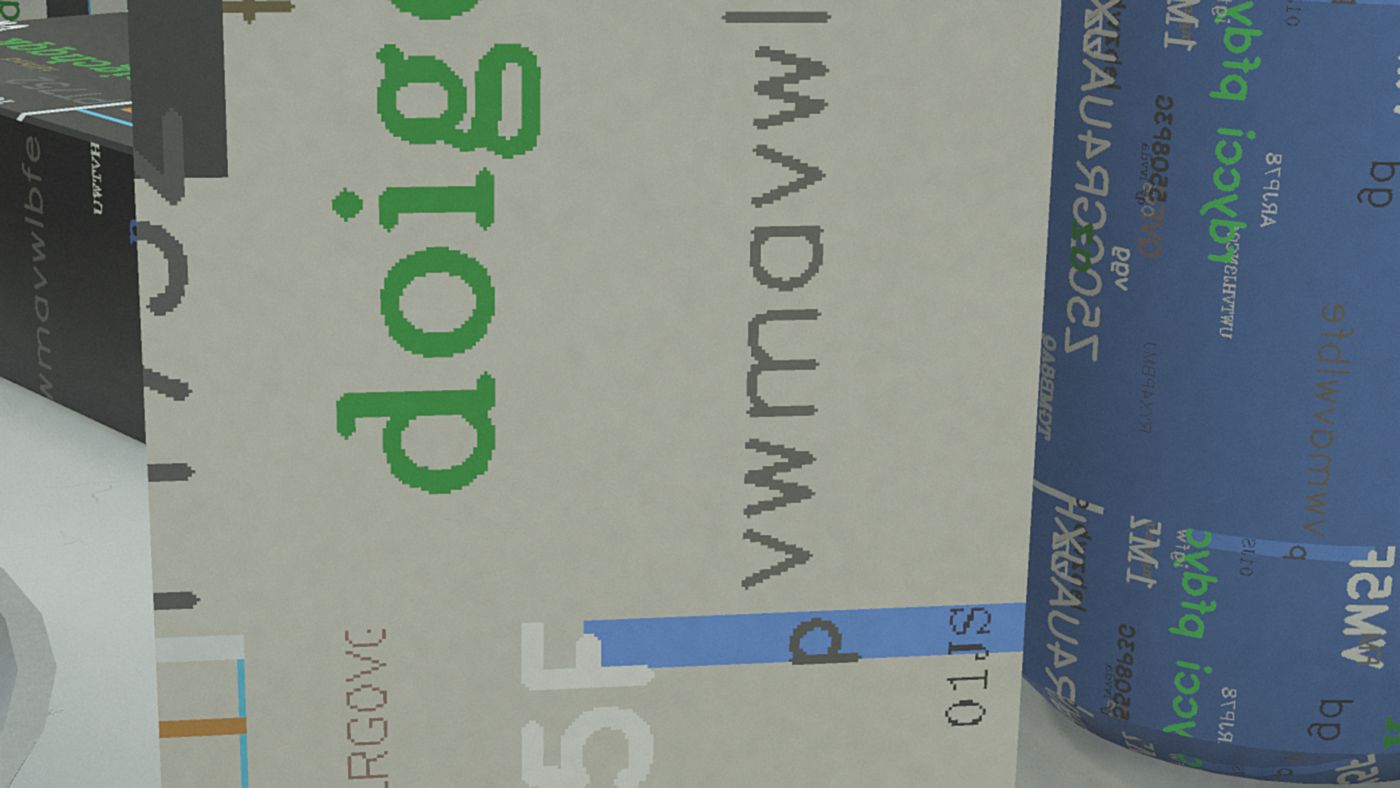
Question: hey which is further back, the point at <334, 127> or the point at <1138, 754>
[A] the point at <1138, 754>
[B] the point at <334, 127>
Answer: [A]

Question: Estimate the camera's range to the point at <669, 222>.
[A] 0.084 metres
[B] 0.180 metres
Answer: [B]

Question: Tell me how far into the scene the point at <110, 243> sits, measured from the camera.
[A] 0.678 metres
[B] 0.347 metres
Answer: [B]

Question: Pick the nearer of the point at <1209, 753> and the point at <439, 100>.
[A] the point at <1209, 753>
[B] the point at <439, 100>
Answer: [B]

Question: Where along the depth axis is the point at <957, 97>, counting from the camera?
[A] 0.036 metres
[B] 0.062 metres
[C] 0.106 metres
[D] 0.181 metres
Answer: [D]

